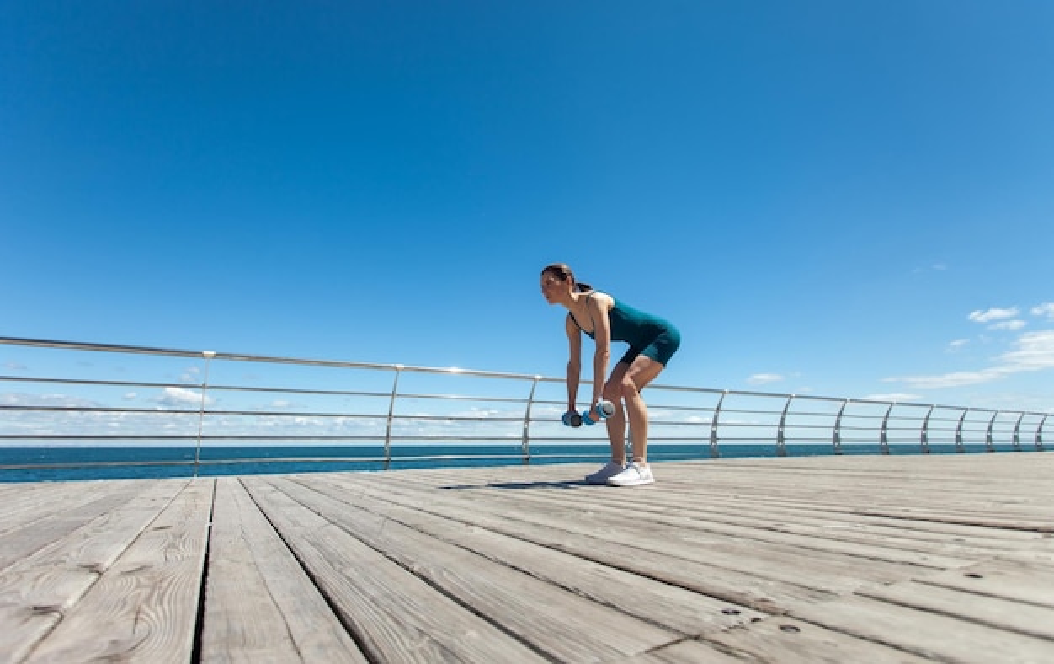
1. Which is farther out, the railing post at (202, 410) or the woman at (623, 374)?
The farther one is the railing post.
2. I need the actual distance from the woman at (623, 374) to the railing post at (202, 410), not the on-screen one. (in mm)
Approximately 3101 millimeters.
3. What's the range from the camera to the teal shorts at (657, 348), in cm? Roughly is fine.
Looks like 361 centimeters.
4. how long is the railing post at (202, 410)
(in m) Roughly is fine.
0.90 meters end to end.
